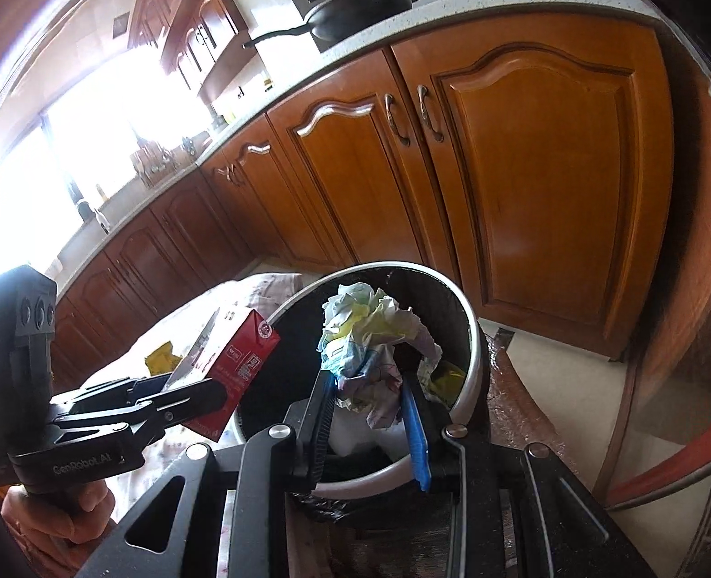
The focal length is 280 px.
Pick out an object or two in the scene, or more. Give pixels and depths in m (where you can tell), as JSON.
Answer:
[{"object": "red-rimmed round table", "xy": [668, 467]}, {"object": "carton", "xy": [241, 358], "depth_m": 0.152}]

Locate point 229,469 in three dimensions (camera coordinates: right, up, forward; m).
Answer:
(-0.038, -0.052, 0.064)

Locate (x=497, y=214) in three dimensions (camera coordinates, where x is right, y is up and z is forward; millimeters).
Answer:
(265, 145, 469)

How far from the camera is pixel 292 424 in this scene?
86 mm

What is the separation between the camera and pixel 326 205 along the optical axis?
815 millimetres

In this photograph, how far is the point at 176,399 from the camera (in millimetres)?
114

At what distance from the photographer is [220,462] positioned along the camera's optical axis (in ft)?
0.22

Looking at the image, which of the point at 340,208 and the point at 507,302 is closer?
the point at 507,302

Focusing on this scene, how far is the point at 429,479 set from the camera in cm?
6.3

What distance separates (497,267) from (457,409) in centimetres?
51.1

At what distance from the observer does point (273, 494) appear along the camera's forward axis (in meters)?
0.05

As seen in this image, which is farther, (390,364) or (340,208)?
(340,208)

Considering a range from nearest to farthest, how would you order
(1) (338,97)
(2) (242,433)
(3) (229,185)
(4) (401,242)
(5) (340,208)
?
(2) (242,433), (1) (338,97), (4) (401,242), (5) (340,208), (3) (229,185)

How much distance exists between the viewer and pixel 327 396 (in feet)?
0.33

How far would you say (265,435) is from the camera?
0.07 metres

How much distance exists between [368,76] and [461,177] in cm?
26.2

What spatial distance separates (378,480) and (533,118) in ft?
1.54

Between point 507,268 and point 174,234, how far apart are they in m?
1.54
